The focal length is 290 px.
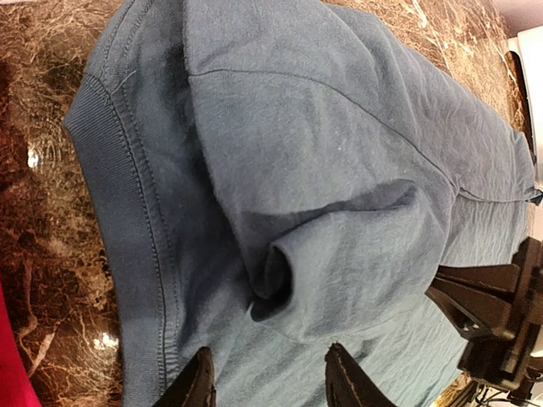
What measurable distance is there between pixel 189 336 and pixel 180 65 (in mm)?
115

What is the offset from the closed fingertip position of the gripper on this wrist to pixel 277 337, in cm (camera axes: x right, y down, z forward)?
(0.5, 1.7, 5.3)

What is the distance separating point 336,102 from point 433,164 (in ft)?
0.375

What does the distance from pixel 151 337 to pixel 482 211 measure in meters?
0.338

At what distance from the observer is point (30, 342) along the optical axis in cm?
9.0

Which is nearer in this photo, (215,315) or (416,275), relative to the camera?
(215,315)

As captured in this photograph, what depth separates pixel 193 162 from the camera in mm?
115

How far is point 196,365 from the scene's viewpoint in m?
0.076

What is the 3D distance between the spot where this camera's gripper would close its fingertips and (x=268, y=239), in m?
0.050

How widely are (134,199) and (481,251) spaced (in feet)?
1.188

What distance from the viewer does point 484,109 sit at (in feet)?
0.786

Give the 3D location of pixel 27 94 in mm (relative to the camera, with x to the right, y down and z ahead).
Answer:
(-95, -44, 84)

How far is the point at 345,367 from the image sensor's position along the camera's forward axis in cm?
7.3

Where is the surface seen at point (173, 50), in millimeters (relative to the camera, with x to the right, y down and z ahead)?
(-36, -61, 100)

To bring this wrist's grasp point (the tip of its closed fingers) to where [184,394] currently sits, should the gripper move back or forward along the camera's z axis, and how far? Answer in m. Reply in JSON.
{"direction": "back", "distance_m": 0.031}

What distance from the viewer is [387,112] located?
15.6cm

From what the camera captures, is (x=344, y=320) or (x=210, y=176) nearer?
(x=210, y=176)

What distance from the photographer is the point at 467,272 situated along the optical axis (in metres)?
0.151

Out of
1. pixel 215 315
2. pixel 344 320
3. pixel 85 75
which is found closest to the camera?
pixel 85 75

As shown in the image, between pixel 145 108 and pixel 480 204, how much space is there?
1.080 feet

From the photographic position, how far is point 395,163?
16.8cm

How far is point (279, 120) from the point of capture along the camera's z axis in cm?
11.7

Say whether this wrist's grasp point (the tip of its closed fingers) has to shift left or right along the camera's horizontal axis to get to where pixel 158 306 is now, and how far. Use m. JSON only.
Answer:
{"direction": "left", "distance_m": 0.047}

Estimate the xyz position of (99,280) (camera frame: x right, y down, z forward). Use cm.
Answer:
(-6.9, 3.2, 10.6)

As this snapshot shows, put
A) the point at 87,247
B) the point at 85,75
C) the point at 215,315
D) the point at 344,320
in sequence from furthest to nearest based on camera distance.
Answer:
the point at 344,320 → the point at 215,315 → the point at 87,247 → the point at 85,75

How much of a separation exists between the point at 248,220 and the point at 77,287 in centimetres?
7.9

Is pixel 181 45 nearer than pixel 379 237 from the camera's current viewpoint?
Yes
